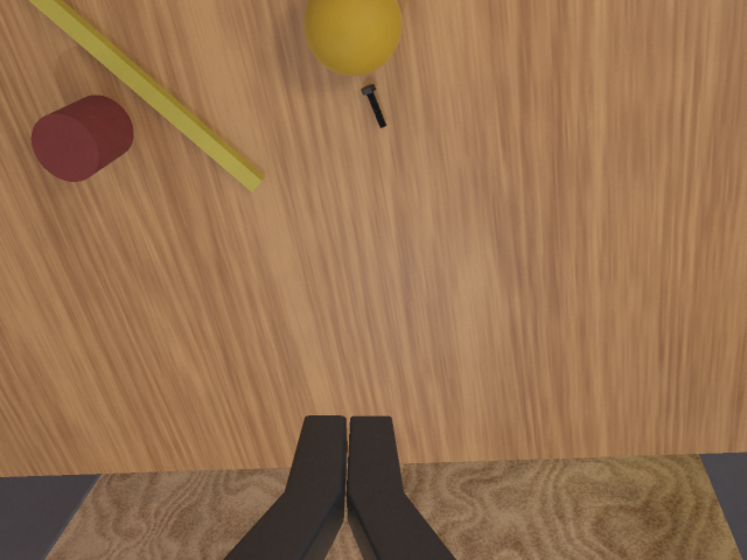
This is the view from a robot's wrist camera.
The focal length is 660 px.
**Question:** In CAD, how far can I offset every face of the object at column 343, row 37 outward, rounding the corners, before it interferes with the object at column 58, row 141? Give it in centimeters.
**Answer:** 11.2

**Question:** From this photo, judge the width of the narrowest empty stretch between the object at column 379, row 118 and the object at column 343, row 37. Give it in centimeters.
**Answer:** 1.3

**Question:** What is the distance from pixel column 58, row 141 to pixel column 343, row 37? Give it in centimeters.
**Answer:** 15.0

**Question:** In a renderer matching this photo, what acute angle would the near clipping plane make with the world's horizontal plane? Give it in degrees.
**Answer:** 30

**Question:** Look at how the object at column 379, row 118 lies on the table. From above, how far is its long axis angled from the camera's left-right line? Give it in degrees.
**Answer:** 67

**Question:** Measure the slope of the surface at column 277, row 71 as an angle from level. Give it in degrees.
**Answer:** 0

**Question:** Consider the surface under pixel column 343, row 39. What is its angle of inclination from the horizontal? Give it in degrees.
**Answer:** 8

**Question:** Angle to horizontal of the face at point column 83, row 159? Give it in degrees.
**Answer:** 0

